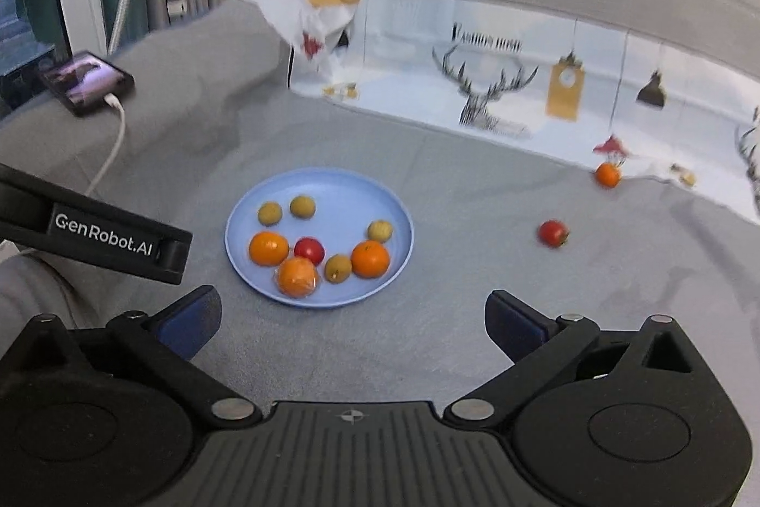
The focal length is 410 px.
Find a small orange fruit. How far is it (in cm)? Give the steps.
Location: (371, 261)
Edge pixels: (351, 259), (389, 259)
Size in pixels = 389 − 351 = 38 px
Actual size ≈ 3.6 cm
Depth = focal length × actual size / size in pixels = 410 × 3.6 / 38 = 38.8 cm
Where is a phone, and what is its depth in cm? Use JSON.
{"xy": [86, 79], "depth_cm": 36.3}
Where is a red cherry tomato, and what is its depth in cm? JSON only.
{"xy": [307, 248], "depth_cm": 38.5}
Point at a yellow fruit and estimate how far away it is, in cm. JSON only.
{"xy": [337, 268], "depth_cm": 37.3}
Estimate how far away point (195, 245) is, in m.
0.41
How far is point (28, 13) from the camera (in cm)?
145.1
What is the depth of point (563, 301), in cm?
36.6
